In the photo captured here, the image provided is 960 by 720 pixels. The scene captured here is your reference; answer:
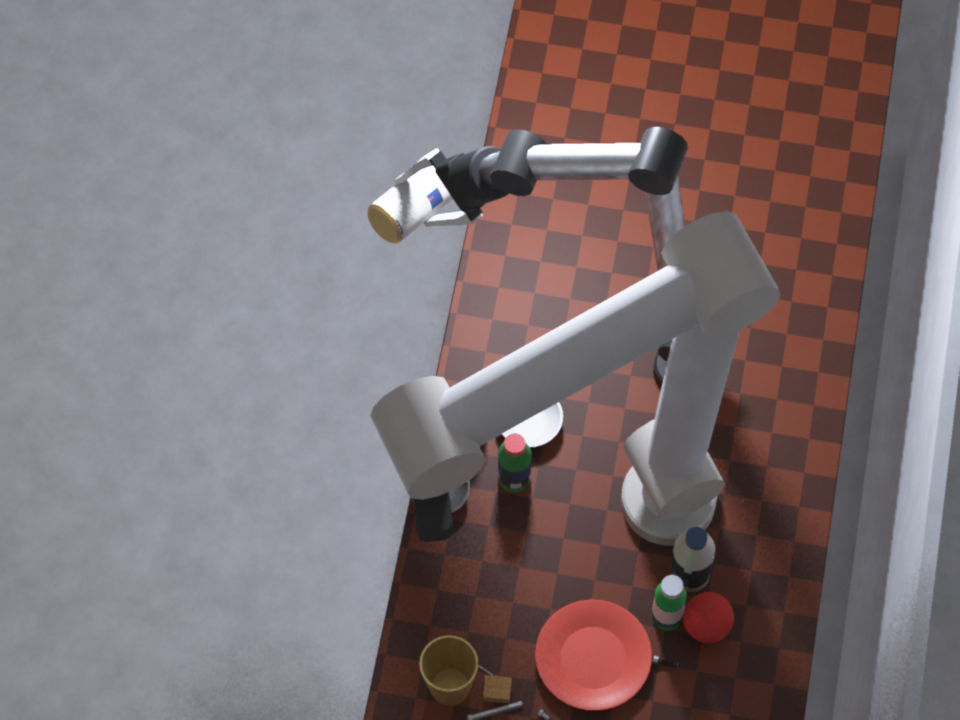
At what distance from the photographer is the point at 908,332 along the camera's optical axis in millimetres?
4253

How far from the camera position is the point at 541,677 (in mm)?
3661

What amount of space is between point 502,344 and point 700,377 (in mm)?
626

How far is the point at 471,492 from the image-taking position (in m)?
3.80

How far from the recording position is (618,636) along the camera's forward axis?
12.138ft

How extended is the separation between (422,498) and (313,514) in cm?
152.2

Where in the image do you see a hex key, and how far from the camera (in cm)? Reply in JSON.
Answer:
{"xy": [494, 711], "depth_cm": 365.2}

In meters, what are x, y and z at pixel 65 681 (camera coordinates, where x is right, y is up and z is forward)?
(-0.720, -0.559, 4.576)

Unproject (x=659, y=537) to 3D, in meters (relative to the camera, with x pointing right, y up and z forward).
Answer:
(0.255, -0.252, 3.735)

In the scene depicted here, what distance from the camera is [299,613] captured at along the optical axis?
182.13 inches

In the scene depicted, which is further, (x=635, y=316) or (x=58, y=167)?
(x=58, y=167)

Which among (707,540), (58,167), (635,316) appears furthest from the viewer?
(58,167)

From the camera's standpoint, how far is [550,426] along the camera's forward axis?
12.577ft

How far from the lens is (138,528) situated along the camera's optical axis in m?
4.70

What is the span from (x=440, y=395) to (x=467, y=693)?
2.054 ft

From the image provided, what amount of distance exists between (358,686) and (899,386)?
3.535 ft

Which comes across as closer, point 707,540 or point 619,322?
point 619,322

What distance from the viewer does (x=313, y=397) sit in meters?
4.80
